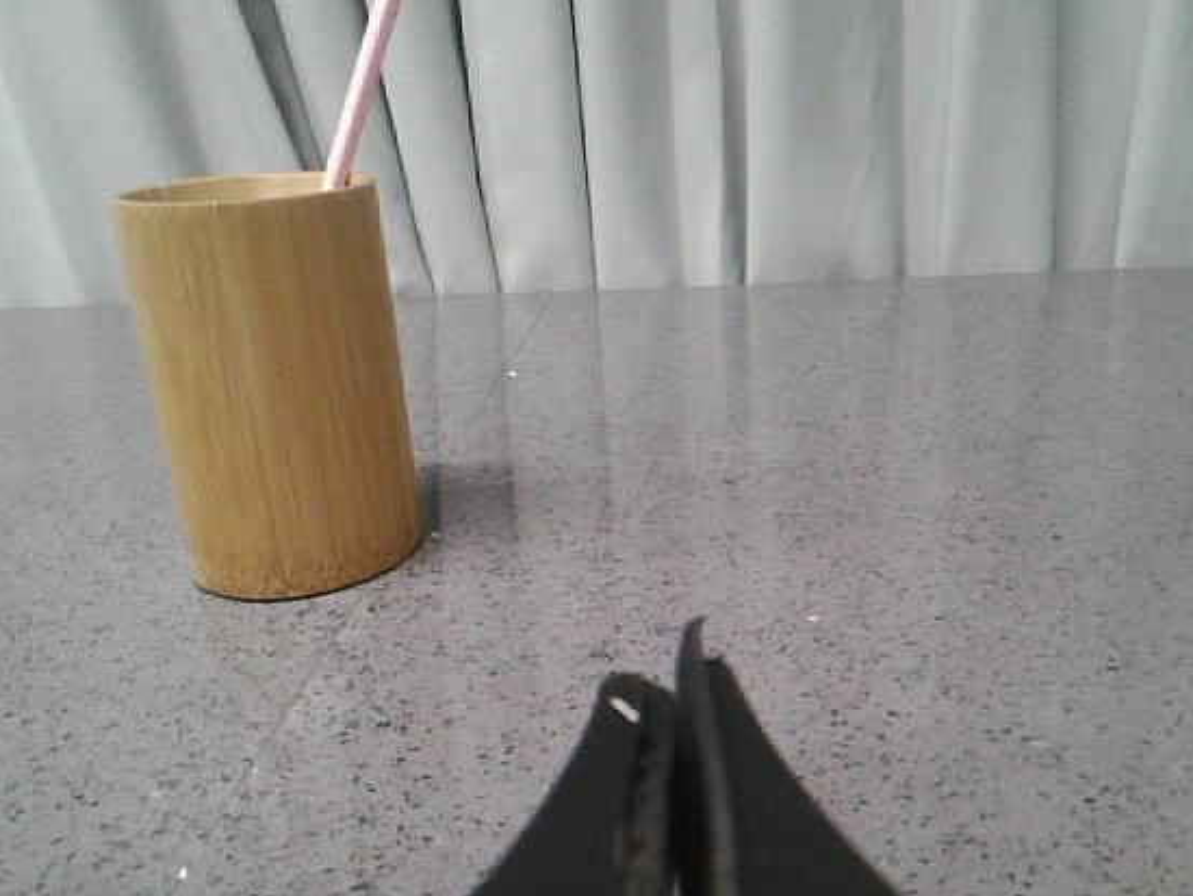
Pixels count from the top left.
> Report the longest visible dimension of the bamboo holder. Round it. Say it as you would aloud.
fifteen centimetres
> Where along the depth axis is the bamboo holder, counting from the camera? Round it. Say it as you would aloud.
thirty-three centimetres
